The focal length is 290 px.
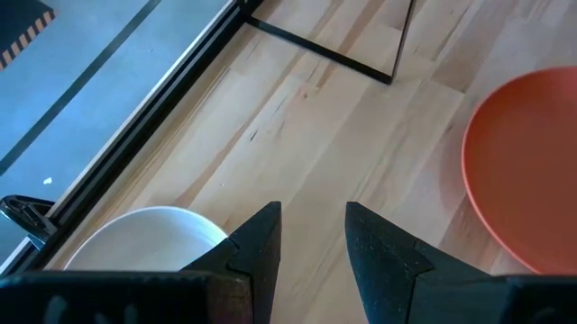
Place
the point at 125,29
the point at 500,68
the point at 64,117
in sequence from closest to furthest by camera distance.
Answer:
1. the point at 500,68
2. the point at 64,117
3. the point at 125,29

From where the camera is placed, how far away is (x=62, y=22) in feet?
5.76

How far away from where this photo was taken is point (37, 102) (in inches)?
62.20

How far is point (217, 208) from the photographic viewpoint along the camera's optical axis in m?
0.30

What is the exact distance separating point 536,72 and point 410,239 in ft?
0.96

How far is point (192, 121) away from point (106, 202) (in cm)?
13.2

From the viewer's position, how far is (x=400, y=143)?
297mm

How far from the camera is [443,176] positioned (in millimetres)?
280

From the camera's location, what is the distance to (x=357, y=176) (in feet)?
0.96

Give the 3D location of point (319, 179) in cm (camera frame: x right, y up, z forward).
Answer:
(3.0, -1.5, 29.8)

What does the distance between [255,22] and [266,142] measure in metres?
0.17

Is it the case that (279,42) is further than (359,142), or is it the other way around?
(279,42)

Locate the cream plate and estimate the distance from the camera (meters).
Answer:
(144,238), 0.304 meters

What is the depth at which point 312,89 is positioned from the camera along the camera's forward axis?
33.3 centimetres

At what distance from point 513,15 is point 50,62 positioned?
2.15 m

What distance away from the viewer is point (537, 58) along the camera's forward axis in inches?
12.00

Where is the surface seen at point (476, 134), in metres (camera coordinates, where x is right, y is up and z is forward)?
(0.171, 0.027, 0.266)

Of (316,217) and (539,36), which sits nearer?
(316,217)
